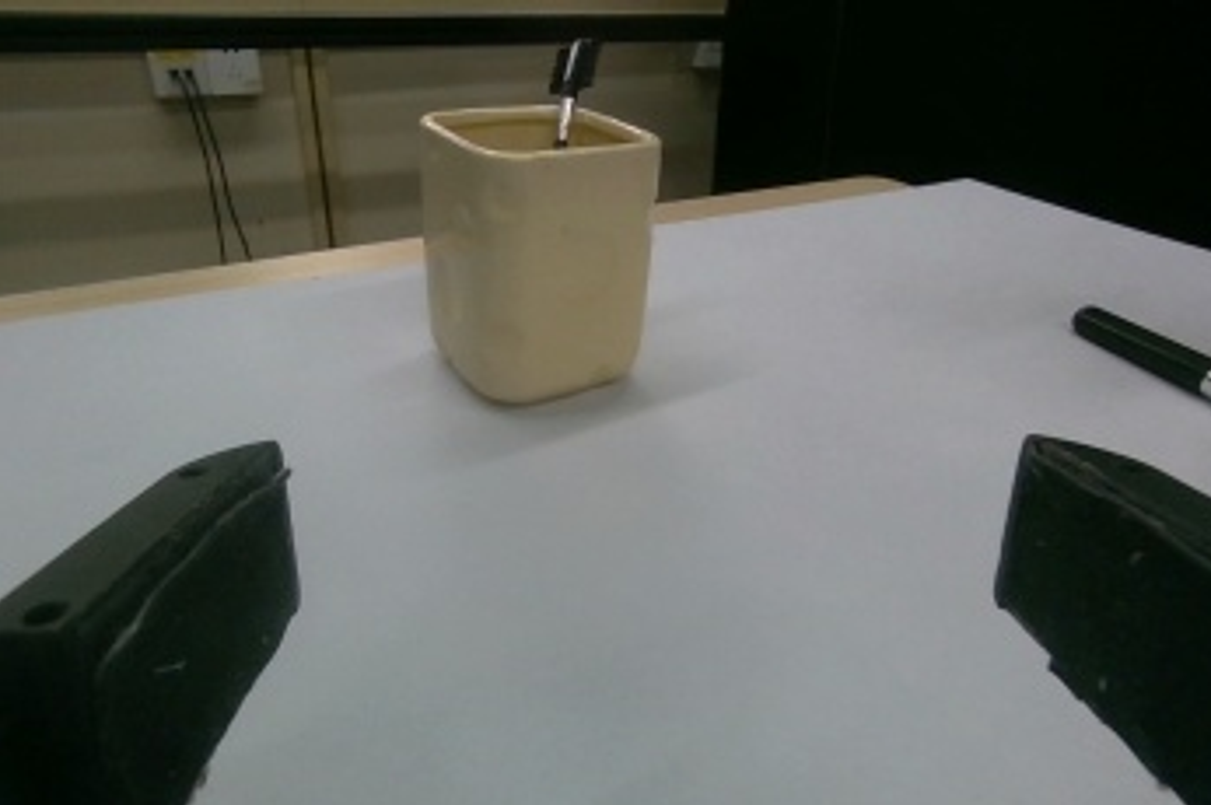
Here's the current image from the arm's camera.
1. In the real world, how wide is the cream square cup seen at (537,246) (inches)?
Close to 3.7 in.
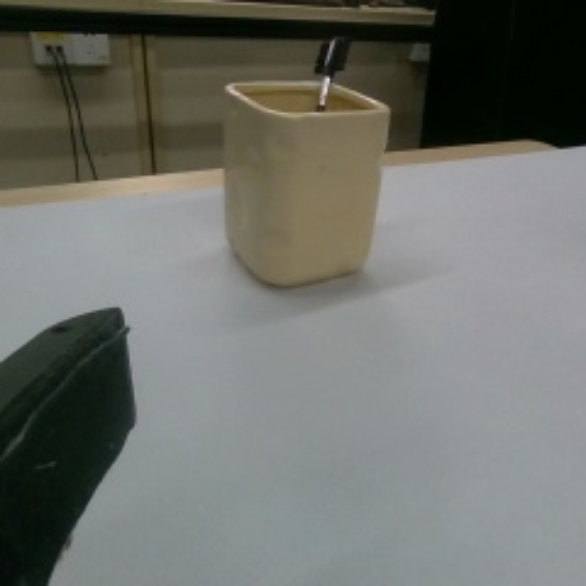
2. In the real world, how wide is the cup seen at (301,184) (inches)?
Close to 3.7 in.
